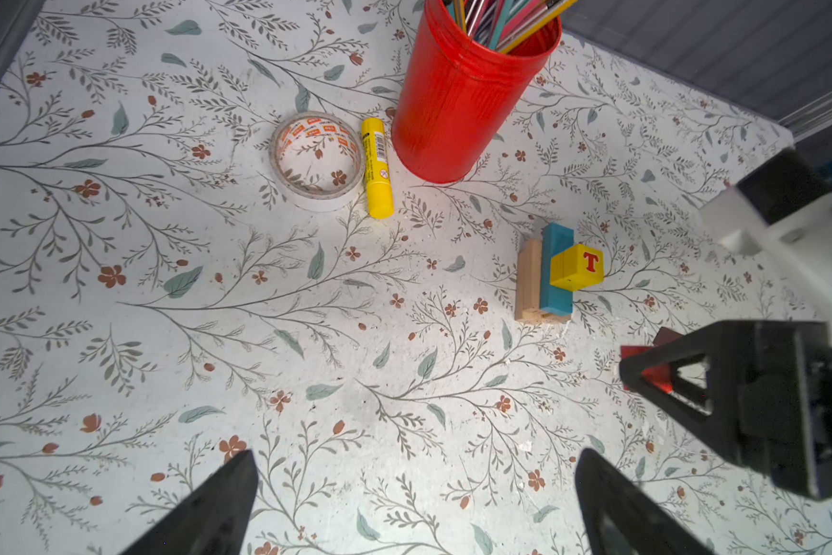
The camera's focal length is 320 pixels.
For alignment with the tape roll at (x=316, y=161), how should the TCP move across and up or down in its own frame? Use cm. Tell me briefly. The gripper should go 9.9 cm left and 4.4 cm up.
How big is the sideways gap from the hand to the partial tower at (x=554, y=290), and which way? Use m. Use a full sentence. The TCP must translate sideways to align with the partial tower at (x=554, y=290), by 0.145 m right.
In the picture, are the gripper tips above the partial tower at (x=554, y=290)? No.
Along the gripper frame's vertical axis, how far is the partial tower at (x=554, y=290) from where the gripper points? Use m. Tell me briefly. It's 0.065 m down.
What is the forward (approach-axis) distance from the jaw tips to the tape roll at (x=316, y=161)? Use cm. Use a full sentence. The remaining forward travel before the fingers are even with the tape roll at (x=316, y=161) is 29.6 cm.
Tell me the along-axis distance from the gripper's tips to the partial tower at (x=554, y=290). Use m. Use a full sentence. The along-axis distance from the fingertips to the partial tower at (x=554, y=290) works out to 0.228 m.
